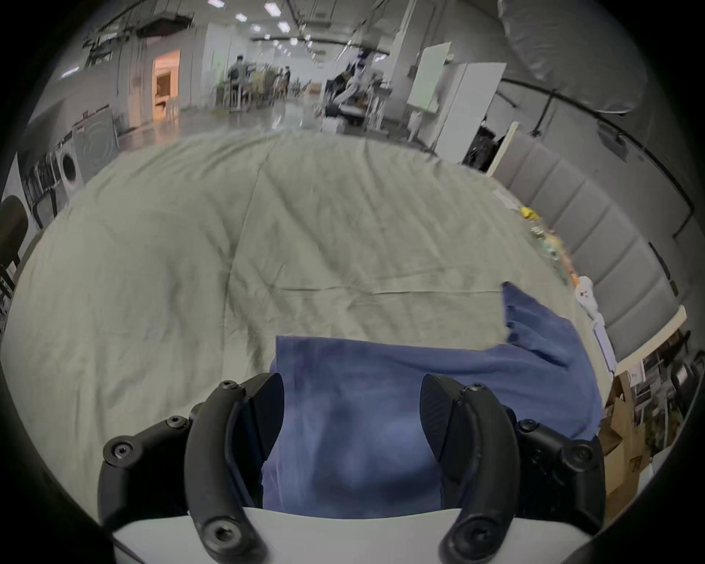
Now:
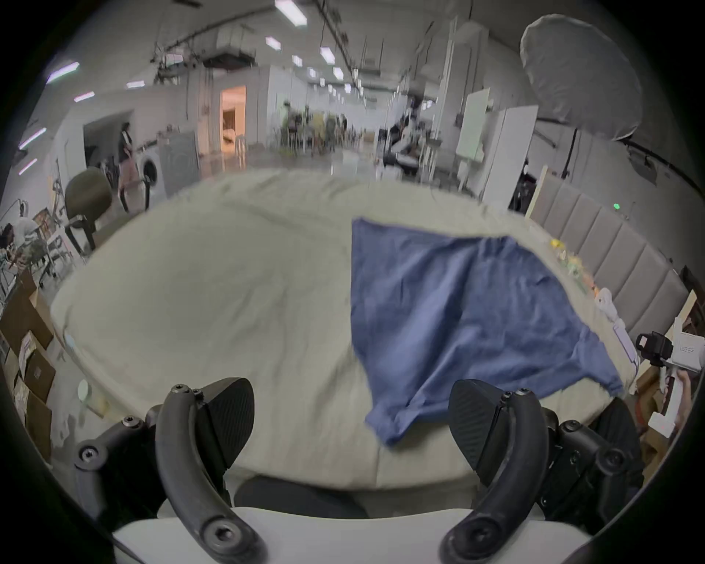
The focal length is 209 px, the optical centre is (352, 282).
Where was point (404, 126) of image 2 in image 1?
[350, 75]
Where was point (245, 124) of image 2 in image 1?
[177, 88]
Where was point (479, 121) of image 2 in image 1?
[436, 73]
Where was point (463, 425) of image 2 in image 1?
on the gripper
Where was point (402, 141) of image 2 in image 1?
[347, 91]
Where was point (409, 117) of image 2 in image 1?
[355, 66]
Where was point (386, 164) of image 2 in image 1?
[327, 115]
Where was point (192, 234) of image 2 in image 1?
out of view
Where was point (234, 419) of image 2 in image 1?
on the gripper
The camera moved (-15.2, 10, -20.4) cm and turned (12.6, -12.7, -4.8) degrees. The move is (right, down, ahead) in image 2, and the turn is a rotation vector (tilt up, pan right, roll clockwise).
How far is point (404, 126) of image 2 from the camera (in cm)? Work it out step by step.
Match in image 1: (350, 75)
Lens distortion: too large to triangulate
Depth ≈ 325.1 cm
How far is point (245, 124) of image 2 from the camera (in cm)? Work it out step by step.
Match in image 1: (177, 88)
Lens distortion: too large to triangulate
Depth ≈ 485.4 cm
